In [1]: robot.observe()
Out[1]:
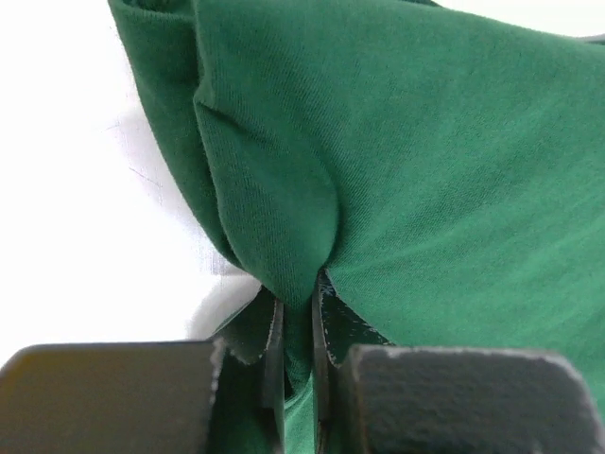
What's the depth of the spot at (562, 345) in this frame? The image puts the spot at (562, 345) at a depth of 201 mm.
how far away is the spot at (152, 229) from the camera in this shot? Measured from the camera, the spot at (152, 229) is 131 mm away.
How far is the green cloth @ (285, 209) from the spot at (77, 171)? The vector from the green cloth @ (285, 209) to the spot at (77, 171) has a length of 67 mm.
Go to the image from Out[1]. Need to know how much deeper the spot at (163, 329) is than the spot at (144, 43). The spot at (163, 329) is farther from the camera than the spot at (144, 43) by 66 mm.
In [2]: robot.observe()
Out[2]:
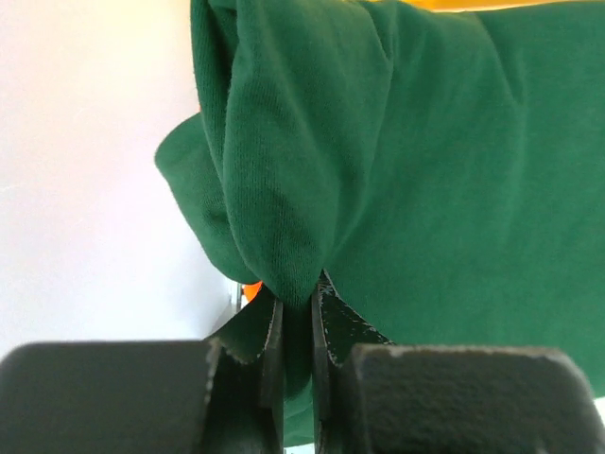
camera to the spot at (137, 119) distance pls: The depth at the spot at (137, 119) is 342 mm.
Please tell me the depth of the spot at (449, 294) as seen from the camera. The distance from the camera to the spot at (449, 294) is 170 mm.
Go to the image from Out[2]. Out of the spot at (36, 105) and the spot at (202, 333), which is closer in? Out of the spot at (36, 105) and the spot at (202, 333), closest to the camera is the spot at (36, 105).
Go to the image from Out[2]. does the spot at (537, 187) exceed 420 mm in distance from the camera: No.
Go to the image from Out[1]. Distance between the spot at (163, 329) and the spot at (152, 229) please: The straight-line distance between the spot at (163, 329) and the spot at (152, 229) is 52 mm.
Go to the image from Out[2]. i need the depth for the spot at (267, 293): In camera coordinates, the spot at (267, 293) has a depth of 110 mm.
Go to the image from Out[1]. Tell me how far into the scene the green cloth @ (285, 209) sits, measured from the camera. The z-distance from the camera to the green cloth @ (285, 209) is 106 mm.
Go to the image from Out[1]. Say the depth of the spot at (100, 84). The distance from the camera to the spot at (100, 84) comes out to 103 mm.
